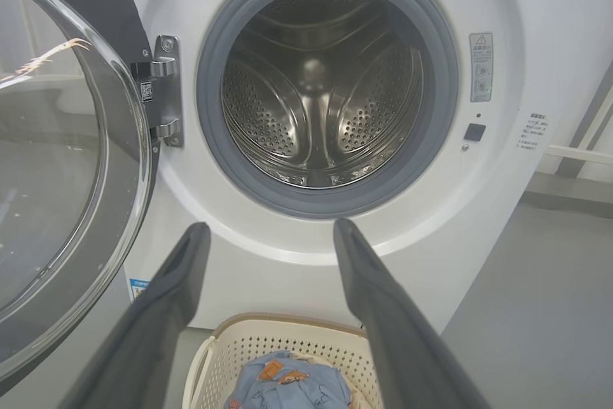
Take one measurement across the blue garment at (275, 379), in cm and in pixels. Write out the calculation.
Actual size ≈ 16.0 cm
Endpoints: (238, 379), (344, 379)
Size in pixels = 344 - 238 = 106 px
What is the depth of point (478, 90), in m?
0.375
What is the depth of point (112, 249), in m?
0.272
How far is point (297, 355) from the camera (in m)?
0.495
